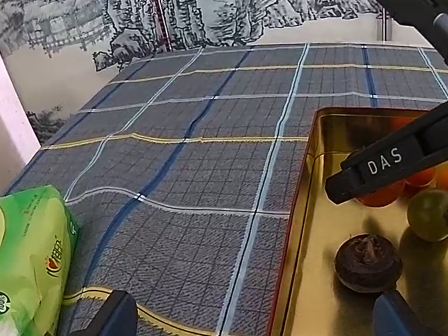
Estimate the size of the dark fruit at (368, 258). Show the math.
True size ≈ 3.4 cm
Endpoints: (368, 234), (368, 293)
Apparent size = 293 − 234 = 59 px
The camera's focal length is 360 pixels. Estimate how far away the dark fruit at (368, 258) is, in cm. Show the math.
Depth = focal length × true size / apparent size = 360 × 3.4 / 59 = 20.7 cm
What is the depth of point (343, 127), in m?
0.301
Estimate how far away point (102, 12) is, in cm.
68.4
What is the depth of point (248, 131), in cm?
37.7
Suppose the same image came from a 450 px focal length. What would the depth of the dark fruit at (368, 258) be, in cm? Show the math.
Depth = focal length × true size / apparent size = 450 × 3.4 / 59 = 25.9 cm
